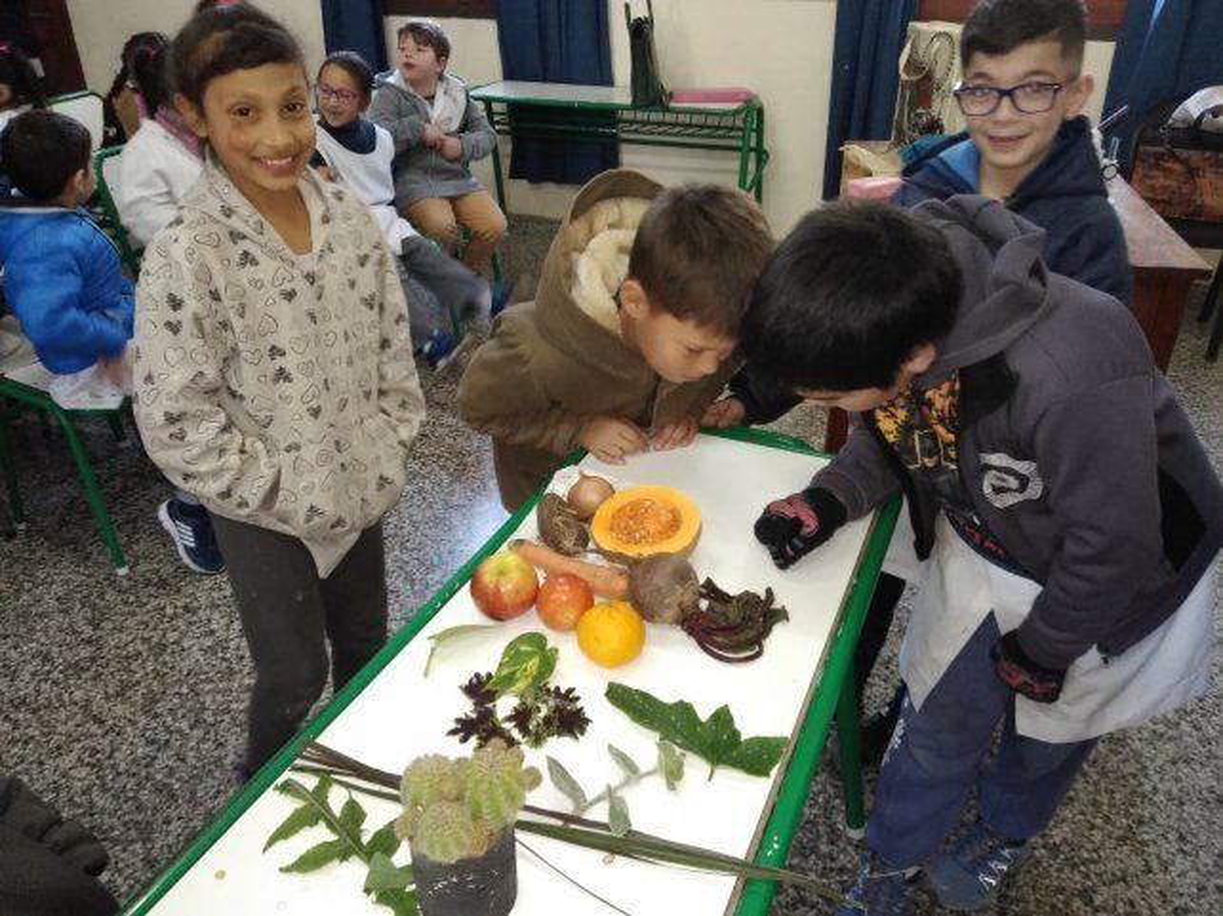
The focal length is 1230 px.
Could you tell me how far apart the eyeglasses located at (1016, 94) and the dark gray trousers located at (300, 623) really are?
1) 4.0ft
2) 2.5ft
1)
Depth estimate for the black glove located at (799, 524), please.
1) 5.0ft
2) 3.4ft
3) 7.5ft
1)
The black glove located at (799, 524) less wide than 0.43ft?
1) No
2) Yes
2)
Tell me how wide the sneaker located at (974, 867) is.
0.3ft.
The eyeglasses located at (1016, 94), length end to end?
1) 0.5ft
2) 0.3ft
1)
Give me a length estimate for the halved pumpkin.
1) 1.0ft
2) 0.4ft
2)
